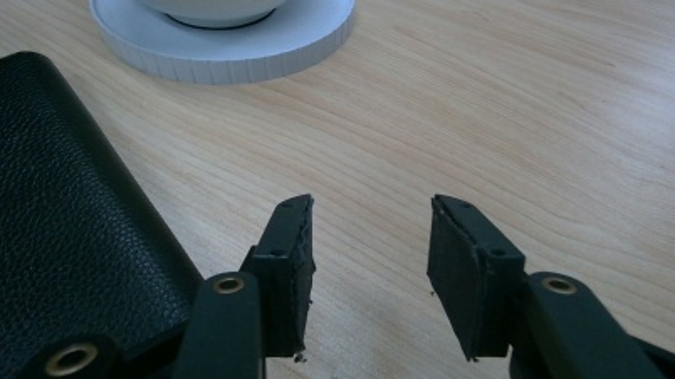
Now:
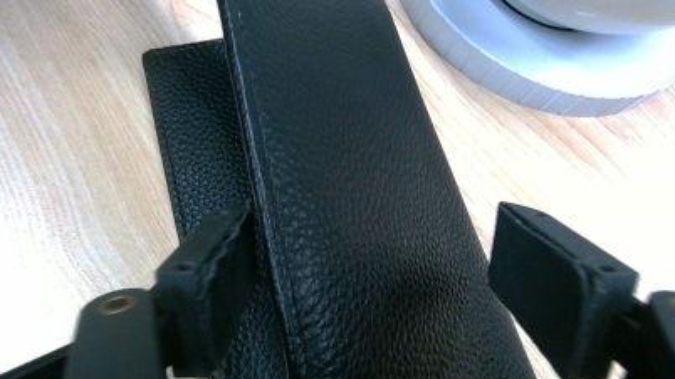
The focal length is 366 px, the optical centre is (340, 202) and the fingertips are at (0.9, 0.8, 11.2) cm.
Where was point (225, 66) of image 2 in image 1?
out of view
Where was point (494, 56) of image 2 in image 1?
[184, 56]
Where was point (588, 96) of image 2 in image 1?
[271, 55]
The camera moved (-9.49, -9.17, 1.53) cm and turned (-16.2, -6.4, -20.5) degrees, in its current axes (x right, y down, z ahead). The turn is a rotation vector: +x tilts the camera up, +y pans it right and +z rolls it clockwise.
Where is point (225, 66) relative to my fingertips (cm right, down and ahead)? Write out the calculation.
In image 1: out of view, so can't triangulate
Depth by eye ≈ 13.3 cm
Right of the camera = (x − centre x) × depth / focal length = (225 − 340) × 13.3 / 366 = -4.2 cm
Down from the camera = (y − centre y) × depth / focal length = (66 − 202) × 13.3 / 366 = -4.9 cm
Offset = (right, down, depth) − fingertips = (-4.2, -4.9, 13.3) − (0.9, 0.8, 11.2) = (-5.1, -5.7, 2.1) cm
Between the fingers? no
